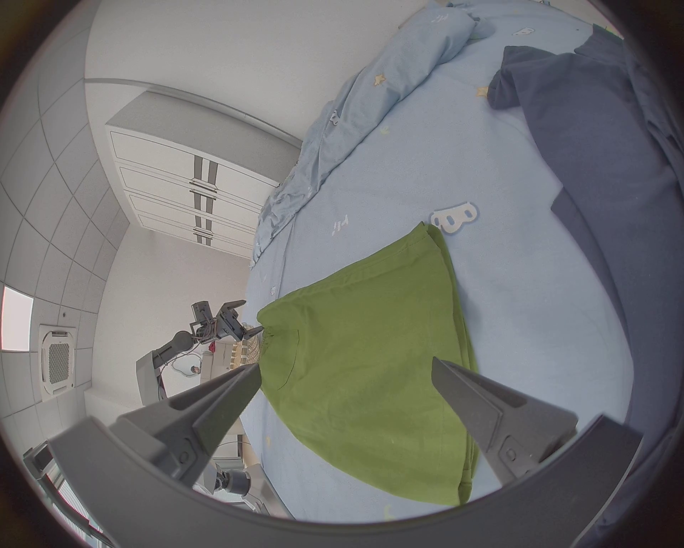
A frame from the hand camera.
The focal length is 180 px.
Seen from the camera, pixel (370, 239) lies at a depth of 28 cm.
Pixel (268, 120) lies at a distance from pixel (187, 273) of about 216 cm.
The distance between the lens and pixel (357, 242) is 30 cm.
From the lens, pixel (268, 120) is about 117 cm away.
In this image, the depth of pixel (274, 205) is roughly 84 cm.
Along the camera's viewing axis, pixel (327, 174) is 50 cm out.
